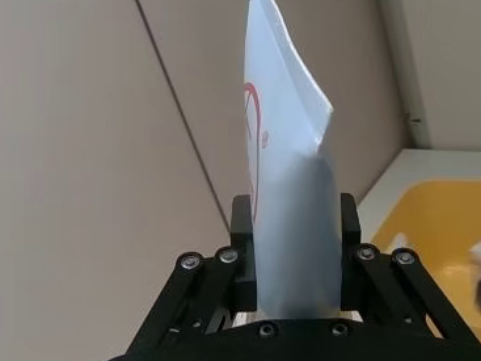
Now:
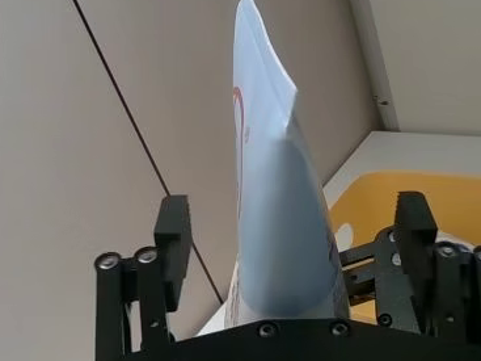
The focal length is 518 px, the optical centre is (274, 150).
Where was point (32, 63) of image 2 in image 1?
[96, 63]
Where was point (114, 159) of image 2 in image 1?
[169, 164]
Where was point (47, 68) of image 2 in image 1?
[111, 69]
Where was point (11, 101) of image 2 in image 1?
[76, 100]
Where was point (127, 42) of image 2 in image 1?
[184, 47]
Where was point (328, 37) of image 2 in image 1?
[363, 53]
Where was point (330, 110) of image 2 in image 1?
[365, 127]
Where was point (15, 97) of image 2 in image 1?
[80, 96]
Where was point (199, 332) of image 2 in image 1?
hidden
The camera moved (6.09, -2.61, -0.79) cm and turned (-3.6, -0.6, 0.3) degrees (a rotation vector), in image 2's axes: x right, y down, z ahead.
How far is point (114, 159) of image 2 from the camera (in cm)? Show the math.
In image 1: (169, 164)
Lens distortion: small
Corrected for the turn = (169, 164) rotated by (3.6, 0.6, -0.3) degrees = (175, 132)
Parallax in x = 175 - 114 = 61 px
Pixels from centre = 175 - 274 = -99 px
Depth = (focal length × move right - pixels from centre × move ahead) / parallax = (518 × 6.09 - (-99) × (-0.79)) / 61 = (3154.62 - 78.21) / 61 = 3076.41 / 61 = 50.4 cm
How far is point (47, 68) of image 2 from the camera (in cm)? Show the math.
In image 1: (111, 69)
Lens distortion: small
Corrected for the turn = (111, 69) rotated by (3.6, 0.6, -0.3) degrees = (115, 36)
Parallax in x = 115 - 47 = 68 px
Pixels from centre = 115 - 274 = -159 px
Depth = (focal length × move right - pixels from centre × move ahead) / parallax = (518 × 6.09 - (-159) × (-0.79)) / 68 = (3154.62 - 125.61) / 68 = 3029.01 / 68 = 44.5 cm
